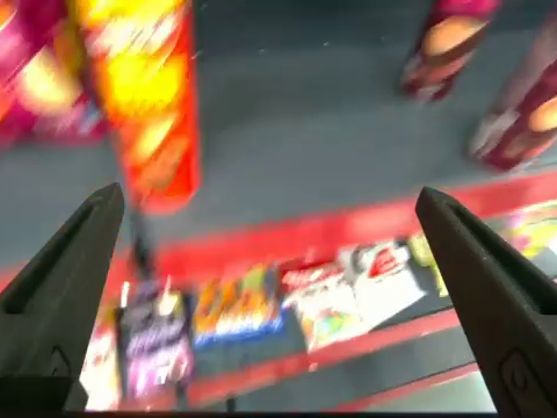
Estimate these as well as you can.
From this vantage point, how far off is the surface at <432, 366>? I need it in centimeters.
Maybe 77 centimeters.

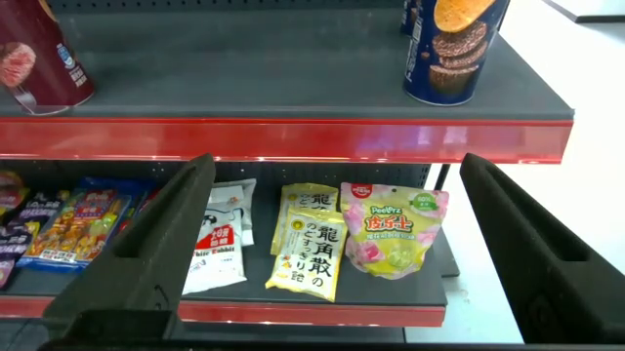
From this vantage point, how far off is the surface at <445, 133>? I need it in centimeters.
Maybe 29 centimeters.

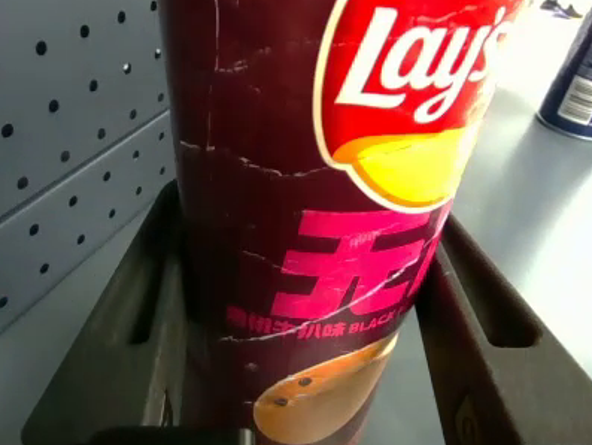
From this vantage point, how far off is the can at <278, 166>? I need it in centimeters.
Maybe 7 centimeters.

